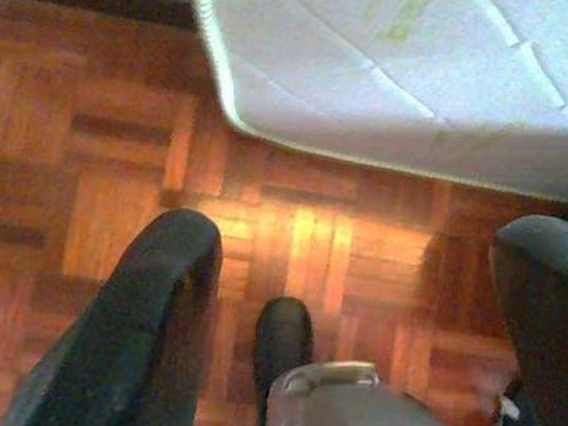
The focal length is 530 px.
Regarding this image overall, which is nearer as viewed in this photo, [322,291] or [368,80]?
[368,80]

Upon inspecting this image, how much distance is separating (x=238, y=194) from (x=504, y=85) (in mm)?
390

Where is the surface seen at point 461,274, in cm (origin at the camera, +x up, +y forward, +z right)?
(-8.0, 66.8, 23.1)

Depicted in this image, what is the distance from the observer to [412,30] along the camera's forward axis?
0.281 metres

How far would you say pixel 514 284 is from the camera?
93 millimetres

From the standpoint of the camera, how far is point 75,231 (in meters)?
0.654

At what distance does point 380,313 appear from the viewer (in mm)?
660

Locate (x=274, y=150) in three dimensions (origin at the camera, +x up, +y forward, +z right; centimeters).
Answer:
(7.9, 66.8, -1.1)

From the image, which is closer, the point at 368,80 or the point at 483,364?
the point at 368,80

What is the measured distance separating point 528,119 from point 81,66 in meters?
0.531

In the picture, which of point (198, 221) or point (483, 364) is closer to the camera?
point (198, 221)

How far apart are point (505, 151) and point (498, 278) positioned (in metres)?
0.433

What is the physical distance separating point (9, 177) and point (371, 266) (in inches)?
17.95

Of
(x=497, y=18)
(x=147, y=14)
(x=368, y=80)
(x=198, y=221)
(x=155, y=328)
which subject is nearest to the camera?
(x=155, y=328)

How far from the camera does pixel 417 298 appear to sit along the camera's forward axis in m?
0.663

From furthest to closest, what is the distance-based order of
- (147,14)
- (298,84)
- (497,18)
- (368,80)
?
(147,14) → (298,84) → (368,80) → (497,18)

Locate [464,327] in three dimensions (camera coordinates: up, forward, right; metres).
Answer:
(-0.147, 0.663, 0.233)

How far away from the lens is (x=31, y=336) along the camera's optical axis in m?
0.641

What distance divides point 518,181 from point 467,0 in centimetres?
42.7

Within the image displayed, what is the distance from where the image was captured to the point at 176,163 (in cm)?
66.3

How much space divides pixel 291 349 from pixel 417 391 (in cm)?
17.8

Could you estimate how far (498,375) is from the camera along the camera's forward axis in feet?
2.166

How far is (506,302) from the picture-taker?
0.097 metres
